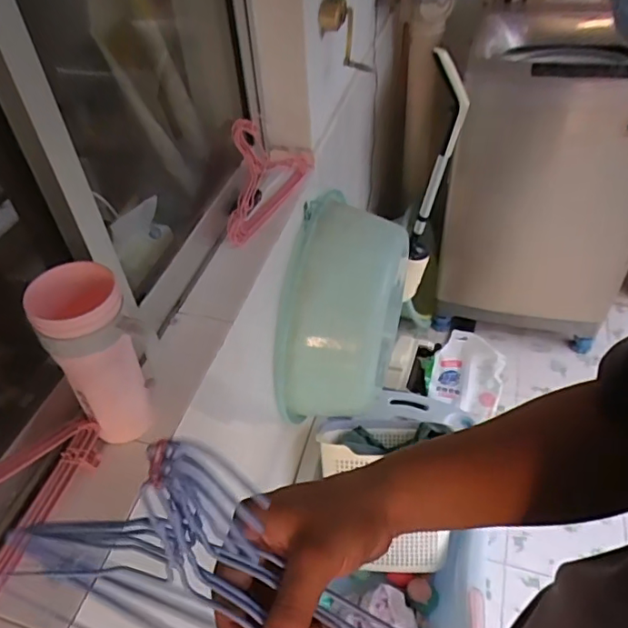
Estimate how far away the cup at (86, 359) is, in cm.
70.1
